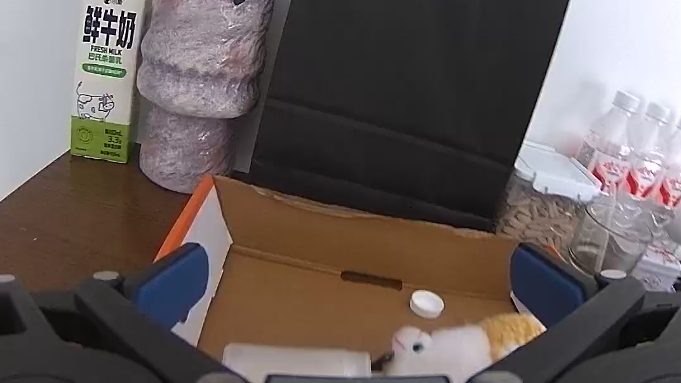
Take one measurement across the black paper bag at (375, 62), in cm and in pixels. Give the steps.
Physical size ≈ 24.7 cm
Opposite edges: (282, 35), (532, 109)
Size in pixels = √((532 - 282)² + (109 - 35)²) = 261 px
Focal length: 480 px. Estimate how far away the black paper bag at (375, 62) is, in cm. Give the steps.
Distance from the camera = focal length · physical size / size in pixels = 480 · 24.7 / 261 = 45.4 cm
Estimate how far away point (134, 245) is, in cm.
37.5
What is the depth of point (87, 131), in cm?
46.9
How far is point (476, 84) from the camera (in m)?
0.44
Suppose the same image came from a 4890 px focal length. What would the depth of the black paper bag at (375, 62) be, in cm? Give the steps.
Distance from the camera = focal length · physical size / size in pixels = 4890 · 24.7 / 261 = 462.8 cm
